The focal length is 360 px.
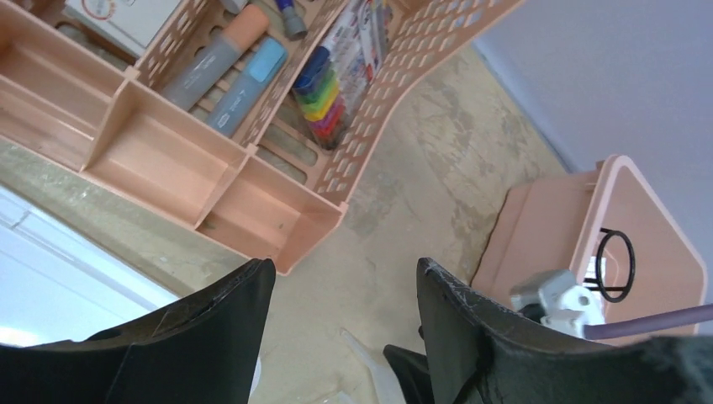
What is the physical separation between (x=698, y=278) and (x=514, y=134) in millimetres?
316

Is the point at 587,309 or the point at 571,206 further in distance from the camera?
the point at 571,206

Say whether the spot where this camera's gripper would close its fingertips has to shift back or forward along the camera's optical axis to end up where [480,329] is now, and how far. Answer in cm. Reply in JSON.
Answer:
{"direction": "back", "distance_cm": 7.2}

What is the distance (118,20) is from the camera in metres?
0.243

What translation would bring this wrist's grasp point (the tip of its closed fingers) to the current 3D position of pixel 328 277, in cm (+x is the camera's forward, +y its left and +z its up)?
(21.8, 2.6, -4.8)

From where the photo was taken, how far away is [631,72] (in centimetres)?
41.6

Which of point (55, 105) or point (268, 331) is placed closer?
point (55, 105)

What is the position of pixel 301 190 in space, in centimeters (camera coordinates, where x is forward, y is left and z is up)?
(26.9, 4.5, 1.1)

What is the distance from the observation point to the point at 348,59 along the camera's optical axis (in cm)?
31.0

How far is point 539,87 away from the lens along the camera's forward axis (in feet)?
1.636

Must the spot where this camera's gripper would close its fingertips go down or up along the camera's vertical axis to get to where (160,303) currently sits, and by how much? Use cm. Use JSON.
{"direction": "down", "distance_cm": 5.3}

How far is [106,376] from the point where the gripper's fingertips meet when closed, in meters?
0.101

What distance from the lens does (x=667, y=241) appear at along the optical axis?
471 millimetres

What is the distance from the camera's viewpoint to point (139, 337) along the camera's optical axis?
0.069 m

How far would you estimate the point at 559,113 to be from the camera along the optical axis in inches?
20.41

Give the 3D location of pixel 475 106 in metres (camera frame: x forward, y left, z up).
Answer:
(0.476, -0.150, 0.131)

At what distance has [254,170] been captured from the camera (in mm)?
277

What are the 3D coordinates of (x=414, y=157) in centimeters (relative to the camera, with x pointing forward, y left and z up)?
(42.4, -6.2, 5.6)

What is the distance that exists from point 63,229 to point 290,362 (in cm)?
21.6

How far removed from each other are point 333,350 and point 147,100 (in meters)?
0.278

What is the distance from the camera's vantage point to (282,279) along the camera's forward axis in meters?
0.343

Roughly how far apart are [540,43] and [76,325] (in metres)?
0.549

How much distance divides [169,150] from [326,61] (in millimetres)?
138

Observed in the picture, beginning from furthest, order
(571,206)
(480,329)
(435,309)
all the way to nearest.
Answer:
(571,206), (435,309), (480,329)

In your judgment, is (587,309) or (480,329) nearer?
(480,329)

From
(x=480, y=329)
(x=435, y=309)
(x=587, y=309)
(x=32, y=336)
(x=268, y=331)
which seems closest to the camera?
(x=480, y=329)

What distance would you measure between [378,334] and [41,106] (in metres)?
0.353
